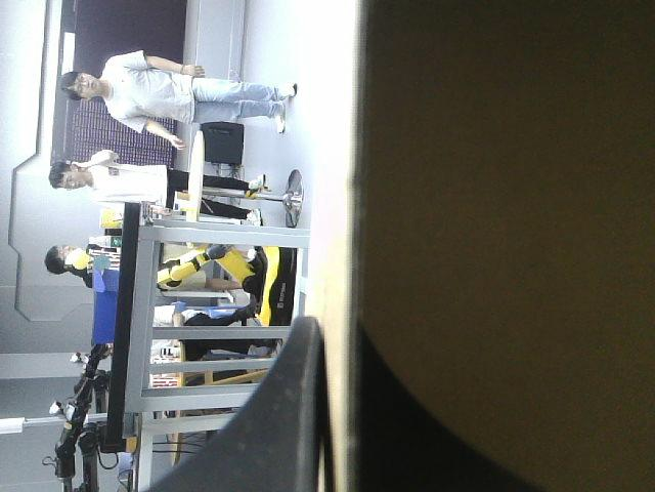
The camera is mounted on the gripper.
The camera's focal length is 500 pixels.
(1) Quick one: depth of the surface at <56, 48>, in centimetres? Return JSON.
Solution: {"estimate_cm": 516.6}
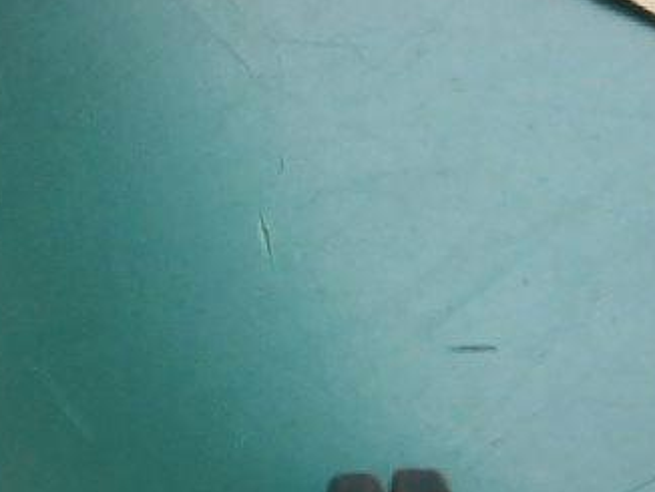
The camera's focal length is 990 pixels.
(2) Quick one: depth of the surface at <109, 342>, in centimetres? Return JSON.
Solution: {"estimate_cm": 21.0}
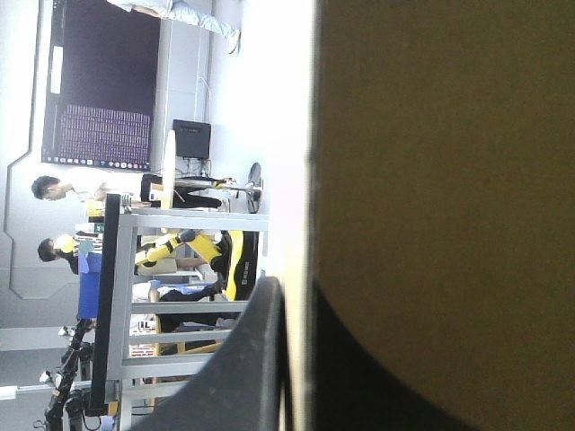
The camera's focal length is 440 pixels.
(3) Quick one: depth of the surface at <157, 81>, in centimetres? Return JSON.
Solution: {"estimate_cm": 562.6}
